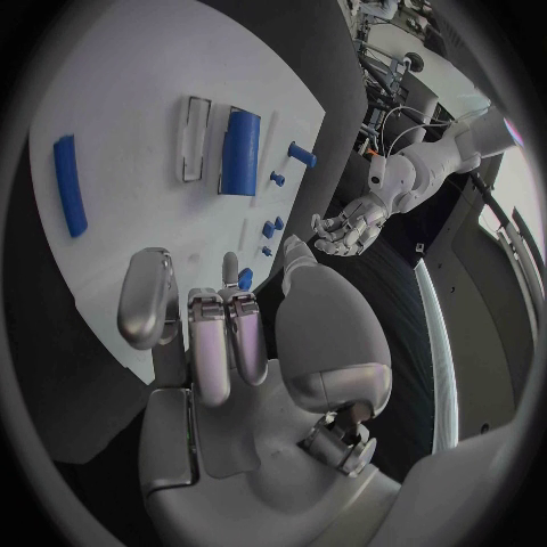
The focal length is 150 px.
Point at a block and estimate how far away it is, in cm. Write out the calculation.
Position in the image: (242, 150)
Edges: (237, 194), (242, 109)
Size in the image = √((242 - 237)² + (194 - 109)²) = 85 px
Real size ≈ 5.9 cm
Depth = focal length × real size / size in the image = 150 × 5.9 / 85 = 10.4 cm
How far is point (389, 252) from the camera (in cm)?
176.6
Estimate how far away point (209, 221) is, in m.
0.169
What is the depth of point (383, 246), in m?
1.760
